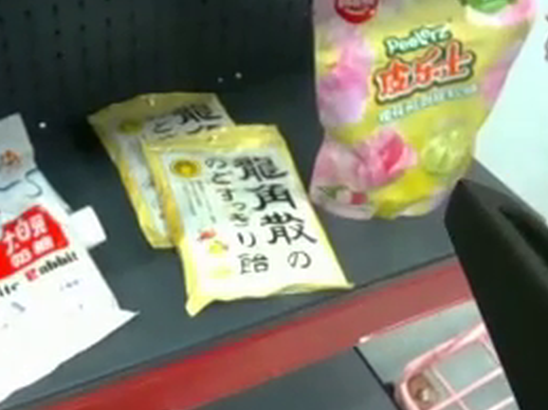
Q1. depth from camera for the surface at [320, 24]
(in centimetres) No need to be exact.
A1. 53

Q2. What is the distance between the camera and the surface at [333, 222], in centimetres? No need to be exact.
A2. 61

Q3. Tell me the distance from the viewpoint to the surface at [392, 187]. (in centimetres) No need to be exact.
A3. 60

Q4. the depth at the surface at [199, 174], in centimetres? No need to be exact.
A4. 59

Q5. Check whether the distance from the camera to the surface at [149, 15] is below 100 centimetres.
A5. yes

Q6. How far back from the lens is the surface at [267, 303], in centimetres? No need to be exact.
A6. 54

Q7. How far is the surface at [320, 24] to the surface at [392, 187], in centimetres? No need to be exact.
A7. 15

